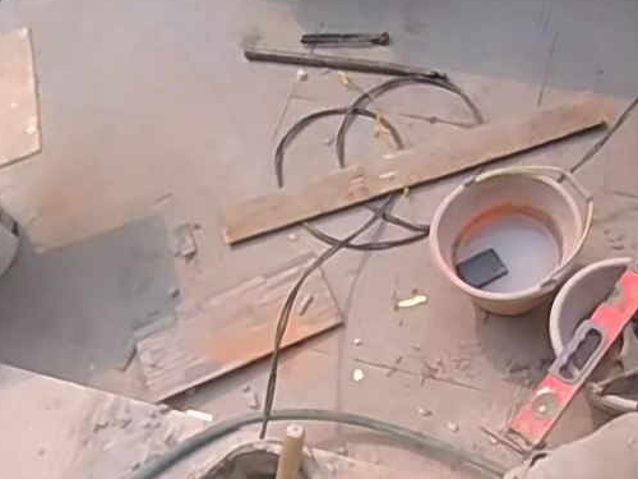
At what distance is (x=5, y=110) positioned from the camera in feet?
4.74

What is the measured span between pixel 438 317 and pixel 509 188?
0.978 feet

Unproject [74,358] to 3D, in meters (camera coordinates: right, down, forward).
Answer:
(-0.472, 0.233, 1.604)

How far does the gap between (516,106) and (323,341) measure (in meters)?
0.69

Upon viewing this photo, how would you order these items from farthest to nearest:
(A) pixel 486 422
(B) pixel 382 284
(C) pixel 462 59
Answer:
(C) pixel 462 59 → (B) pixel 382 284 → (A) pixel 486 422

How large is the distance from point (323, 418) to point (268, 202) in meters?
0.50

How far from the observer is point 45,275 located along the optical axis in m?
1.72

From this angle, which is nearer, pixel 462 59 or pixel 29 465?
pixel 29 465

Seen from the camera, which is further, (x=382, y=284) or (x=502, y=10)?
(x=502, y=10)

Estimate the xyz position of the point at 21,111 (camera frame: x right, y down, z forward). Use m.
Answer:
(-0.523, -0.233, 1.441)

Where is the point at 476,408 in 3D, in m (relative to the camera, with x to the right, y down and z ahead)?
(0.302, 0.318, 1.393)

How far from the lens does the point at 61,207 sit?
5.858 feet

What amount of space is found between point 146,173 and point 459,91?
742 mm

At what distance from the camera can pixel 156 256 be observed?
66.76 inches

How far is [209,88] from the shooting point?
185.5 cm

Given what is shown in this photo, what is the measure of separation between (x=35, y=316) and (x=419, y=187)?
2.752ft

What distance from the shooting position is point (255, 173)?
1714mm

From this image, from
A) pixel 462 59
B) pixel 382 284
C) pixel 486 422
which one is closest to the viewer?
pixel 486 422

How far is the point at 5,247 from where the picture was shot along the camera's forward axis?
173.0 cm

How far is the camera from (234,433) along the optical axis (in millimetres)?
1376

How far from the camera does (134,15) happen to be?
2.00 meters

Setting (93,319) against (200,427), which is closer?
(200,427)

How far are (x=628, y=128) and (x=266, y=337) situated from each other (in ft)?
2.88
